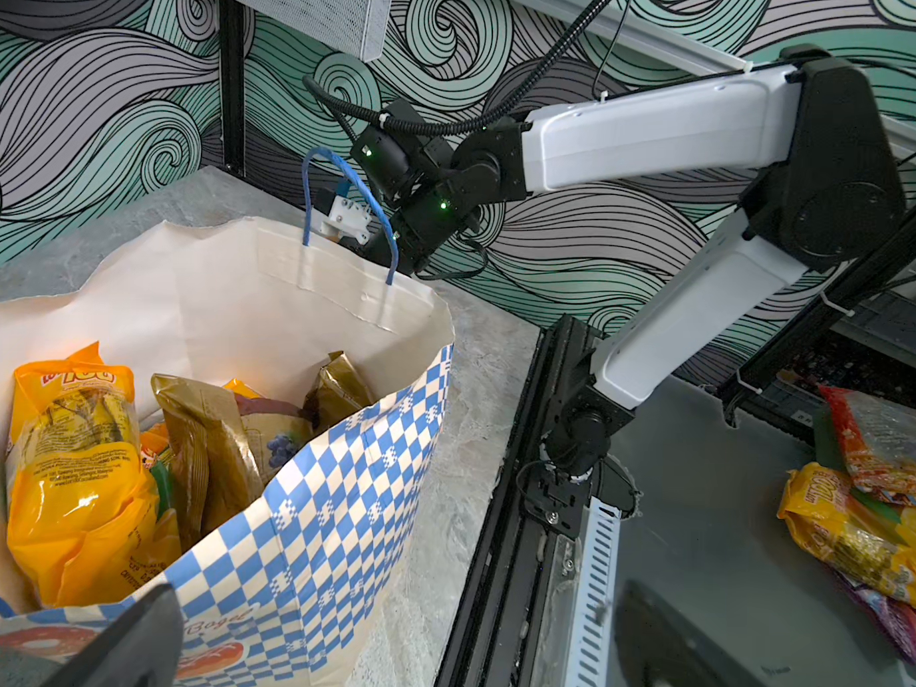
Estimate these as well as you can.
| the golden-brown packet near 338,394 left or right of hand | left |
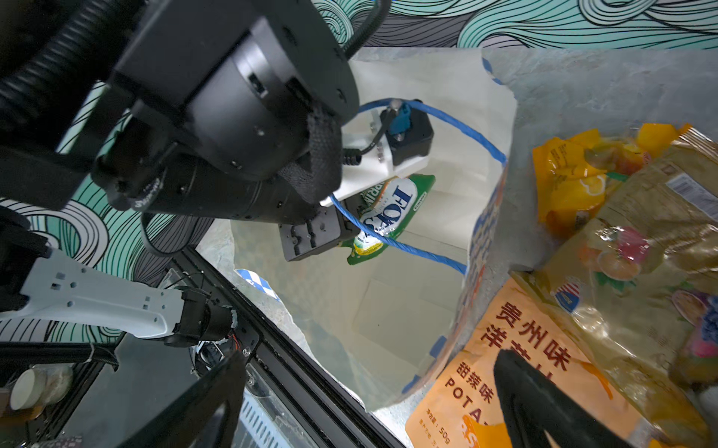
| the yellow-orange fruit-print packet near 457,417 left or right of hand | right |
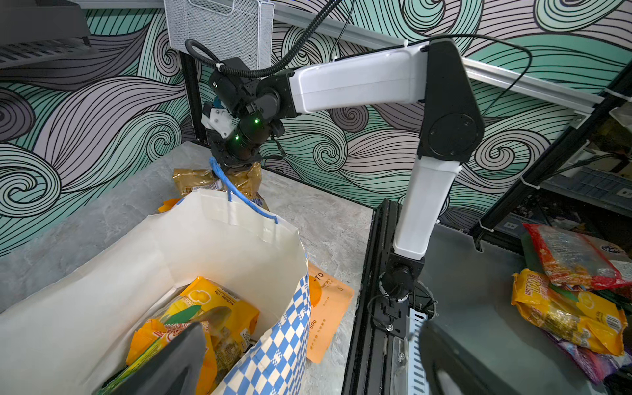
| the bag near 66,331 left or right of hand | left |
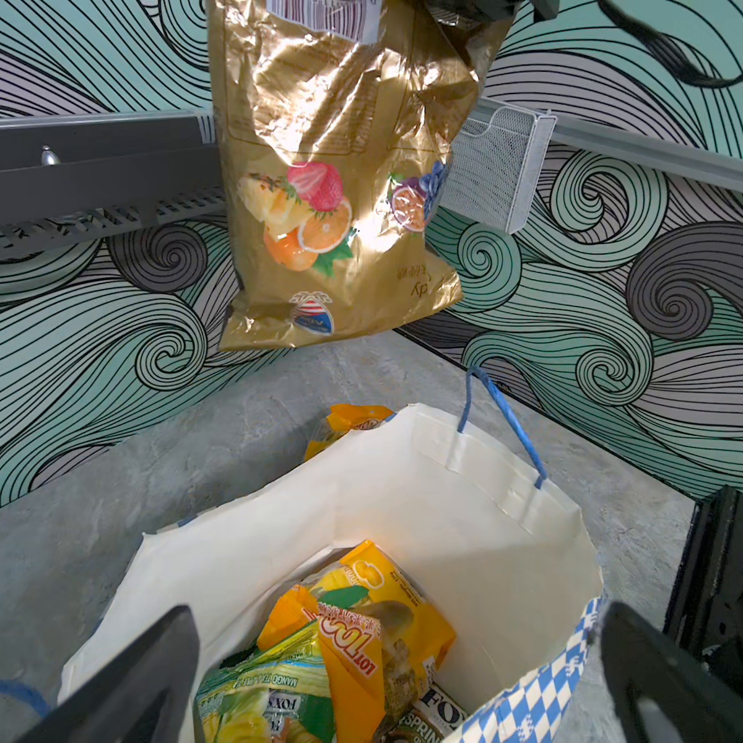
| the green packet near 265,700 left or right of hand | left |
